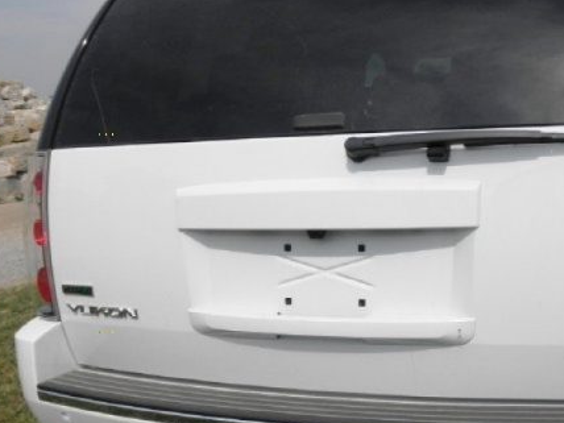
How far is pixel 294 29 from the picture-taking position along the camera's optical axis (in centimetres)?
211

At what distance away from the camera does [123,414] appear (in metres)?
2.08

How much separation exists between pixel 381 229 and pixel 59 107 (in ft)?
3.63

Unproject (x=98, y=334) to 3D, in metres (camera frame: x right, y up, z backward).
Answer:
(-0.53, -0.36, -2.27)

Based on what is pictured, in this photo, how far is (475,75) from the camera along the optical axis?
6.03 ft

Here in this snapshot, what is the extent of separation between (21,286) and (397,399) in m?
5.96

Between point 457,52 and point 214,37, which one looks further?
point 214,37

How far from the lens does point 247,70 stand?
6.96 feet

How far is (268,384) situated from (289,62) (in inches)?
33.5

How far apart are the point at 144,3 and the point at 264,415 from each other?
1304 mm

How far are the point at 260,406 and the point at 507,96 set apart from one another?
3.20 ft

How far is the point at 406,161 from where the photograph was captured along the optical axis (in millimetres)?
1804

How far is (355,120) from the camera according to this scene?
190 centimetres

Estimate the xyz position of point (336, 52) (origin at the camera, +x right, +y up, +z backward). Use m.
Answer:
(0.14, 0.41, -2.02)

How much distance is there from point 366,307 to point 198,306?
468 millimetres

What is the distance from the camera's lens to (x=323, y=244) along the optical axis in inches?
75.1

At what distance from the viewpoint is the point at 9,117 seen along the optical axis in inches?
662

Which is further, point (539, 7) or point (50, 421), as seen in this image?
point (50, 421)

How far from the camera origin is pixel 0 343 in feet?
17.3

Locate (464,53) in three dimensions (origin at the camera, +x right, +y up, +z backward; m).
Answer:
(0.45, 0.39, -1.88)

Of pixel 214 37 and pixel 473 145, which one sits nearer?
pixel 473 145
